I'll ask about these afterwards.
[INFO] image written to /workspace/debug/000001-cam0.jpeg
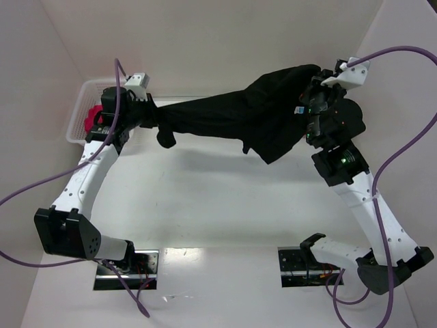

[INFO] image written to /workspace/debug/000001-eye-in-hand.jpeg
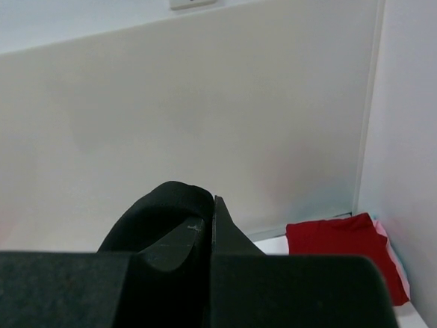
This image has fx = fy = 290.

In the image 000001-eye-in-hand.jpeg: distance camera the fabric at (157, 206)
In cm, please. 12.3
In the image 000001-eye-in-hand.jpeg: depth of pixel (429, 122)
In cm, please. 45.6
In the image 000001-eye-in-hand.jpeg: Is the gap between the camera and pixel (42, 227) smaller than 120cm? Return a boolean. True
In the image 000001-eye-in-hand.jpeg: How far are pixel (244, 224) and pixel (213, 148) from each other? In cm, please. 25.2
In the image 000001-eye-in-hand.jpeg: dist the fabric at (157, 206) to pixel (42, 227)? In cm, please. 71.1
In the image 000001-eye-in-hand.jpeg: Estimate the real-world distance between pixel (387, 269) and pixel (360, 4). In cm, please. 48.3
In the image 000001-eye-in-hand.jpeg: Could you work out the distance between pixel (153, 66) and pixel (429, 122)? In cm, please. 46.7
